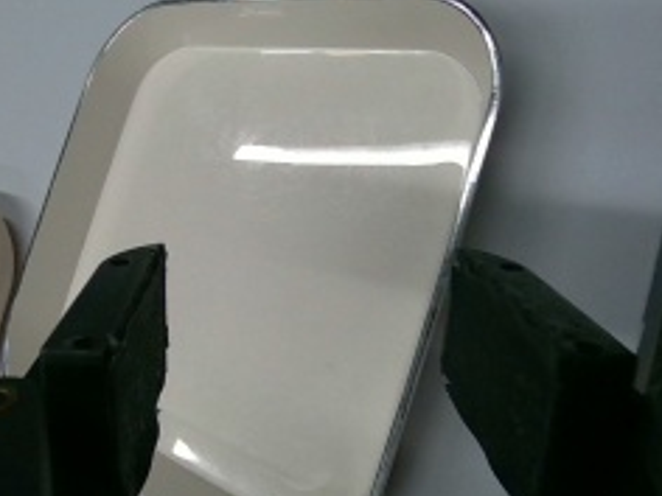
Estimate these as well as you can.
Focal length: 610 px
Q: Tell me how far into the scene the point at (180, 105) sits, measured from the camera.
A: I'd say 21.4 cm.
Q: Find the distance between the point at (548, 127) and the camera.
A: It's roughly 15.7 cm from the lens.
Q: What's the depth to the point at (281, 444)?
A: Its depth is about 16.9 cm.
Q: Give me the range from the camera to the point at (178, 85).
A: Looks like 21.7 cm.
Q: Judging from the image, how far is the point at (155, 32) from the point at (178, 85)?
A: Close to 2.1 cm.
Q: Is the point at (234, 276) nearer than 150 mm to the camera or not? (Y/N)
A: N
